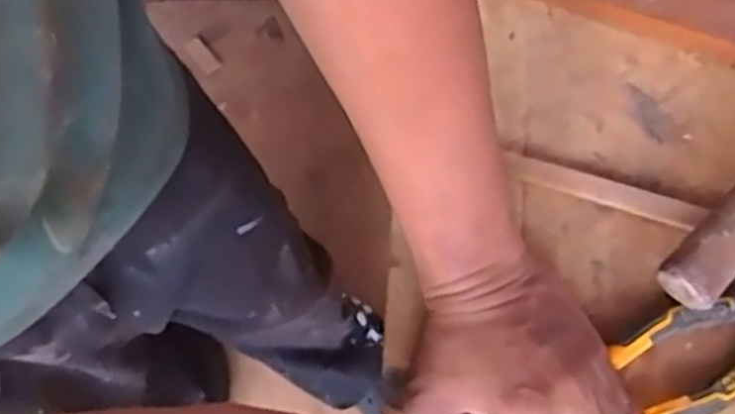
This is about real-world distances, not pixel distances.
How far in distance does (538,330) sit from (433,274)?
0.059 m

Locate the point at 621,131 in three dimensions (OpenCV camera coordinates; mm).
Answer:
(157, -47, 485)

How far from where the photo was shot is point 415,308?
0.446 metres

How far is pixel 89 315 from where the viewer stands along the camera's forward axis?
62.0 cm

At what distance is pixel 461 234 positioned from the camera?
1.260ft

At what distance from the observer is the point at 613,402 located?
1.319ft

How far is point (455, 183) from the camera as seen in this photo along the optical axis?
0.366 meters

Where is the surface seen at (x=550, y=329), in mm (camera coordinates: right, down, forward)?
(94, 62, 404)

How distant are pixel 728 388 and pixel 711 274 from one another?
6.1 centimetres

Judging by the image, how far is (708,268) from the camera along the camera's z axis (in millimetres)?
404

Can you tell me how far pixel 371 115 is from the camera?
0.355 m

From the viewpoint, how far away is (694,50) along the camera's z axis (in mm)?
493

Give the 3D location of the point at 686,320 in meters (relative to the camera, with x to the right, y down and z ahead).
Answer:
(0.171, 0.061, 0.425)

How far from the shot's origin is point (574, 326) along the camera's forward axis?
16.32 inches

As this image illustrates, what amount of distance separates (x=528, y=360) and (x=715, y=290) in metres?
0.104

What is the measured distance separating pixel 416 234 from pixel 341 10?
0.433 ft
